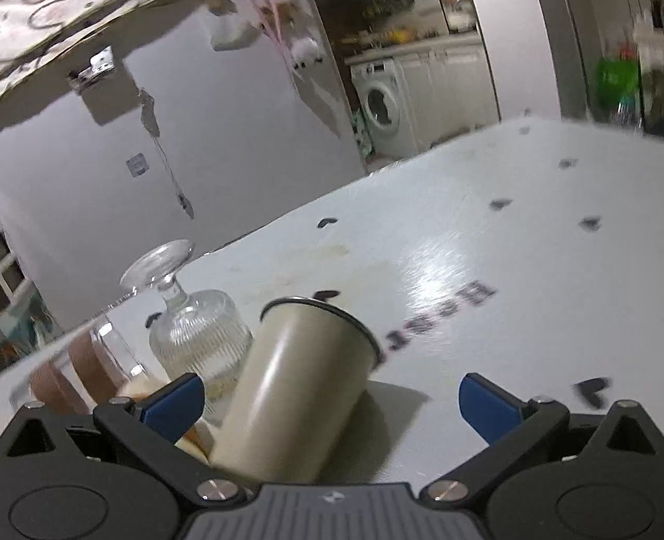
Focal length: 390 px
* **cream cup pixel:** (300, 391)
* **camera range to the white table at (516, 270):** 31.3 centimetres
